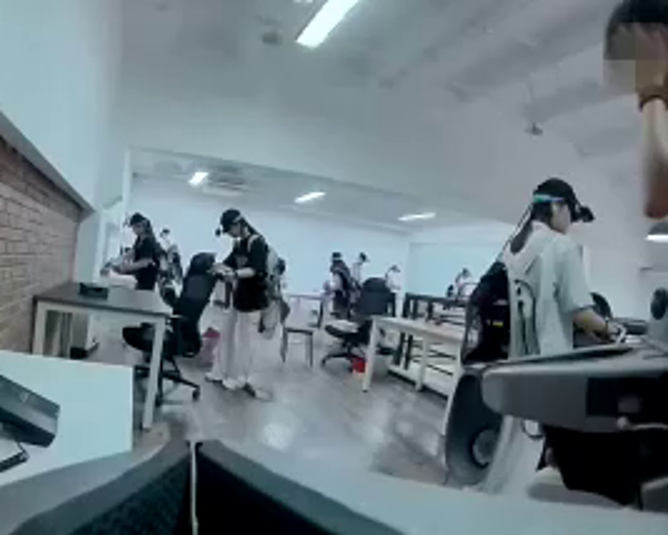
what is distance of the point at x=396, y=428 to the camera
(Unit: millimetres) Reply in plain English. The point at x=396, y=428 is at a depth of 3112 mm.
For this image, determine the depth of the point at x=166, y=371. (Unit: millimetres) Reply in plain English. The distance between the lens and the point at x=166, y=371 is 2751 mm.
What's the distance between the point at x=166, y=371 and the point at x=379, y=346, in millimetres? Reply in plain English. The point at x=379, y=346 lies at a distance from the point at x=166, y=371 of about 2670 mm.
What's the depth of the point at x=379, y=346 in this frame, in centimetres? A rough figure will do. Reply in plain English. Measured from the camera, the point at x=379, y=346 is 469 cm away.
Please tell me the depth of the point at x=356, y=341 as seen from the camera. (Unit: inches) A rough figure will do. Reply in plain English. In this image, the depth of the point at x=356, y=341 is roughly 182 in.
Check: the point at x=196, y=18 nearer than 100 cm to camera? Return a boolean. False
